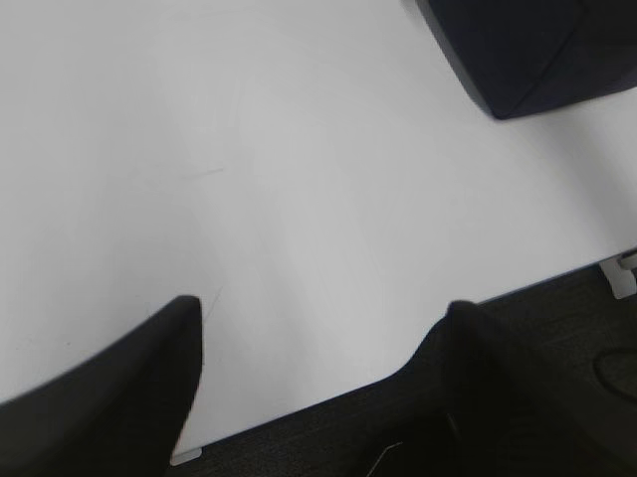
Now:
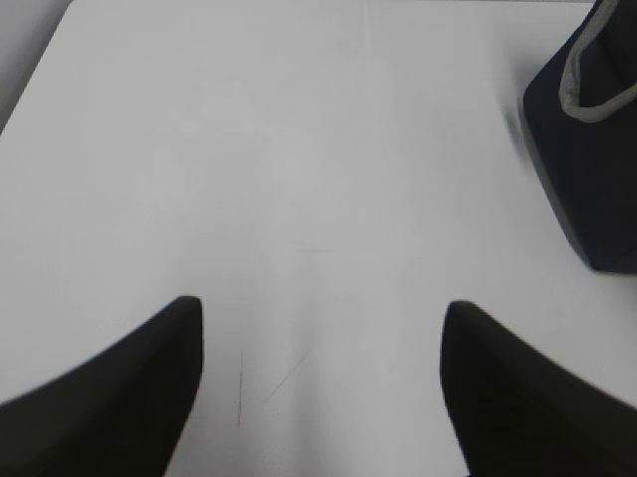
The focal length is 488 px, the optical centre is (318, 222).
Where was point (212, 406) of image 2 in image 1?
hidden
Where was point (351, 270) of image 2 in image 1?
[256, 207]
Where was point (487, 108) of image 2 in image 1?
out of view
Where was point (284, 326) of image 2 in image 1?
[198, 289]
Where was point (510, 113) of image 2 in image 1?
out of view
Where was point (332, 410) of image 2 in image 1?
[272, 361]
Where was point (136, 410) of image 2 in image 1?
on the gripper
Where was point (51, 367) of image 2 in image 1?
out of view
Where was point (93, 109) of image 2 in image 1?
out of view
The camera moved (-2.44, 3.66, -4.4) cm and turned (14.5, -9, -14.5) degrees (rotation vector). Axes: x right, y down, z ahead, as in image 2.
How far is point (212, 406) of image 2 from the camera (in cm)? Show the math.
Match in image 1: hidden, so can't triangulate
Depth by eye: about 34.2 cm
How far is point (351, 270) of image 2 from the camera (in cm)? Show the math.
Match in image 1: (256, 207)
Lens distortion: small
With the camera's turn undone = (256, 207) rotated by (-14.5, 9, 14.5) degrees = (322, 325)
Shift in y = 325 - 270 = 55 px
Pixels from centre = 325 - 222 = 103 px
Depth = (focal length * move down - pixels from centre * move ahead) / shift = (488 * 3.66 - 103 * (-4.4)) / 55 = (1786.08 - (-453.2)) / 55 = 2239.28 / 55 = 40.7 cm
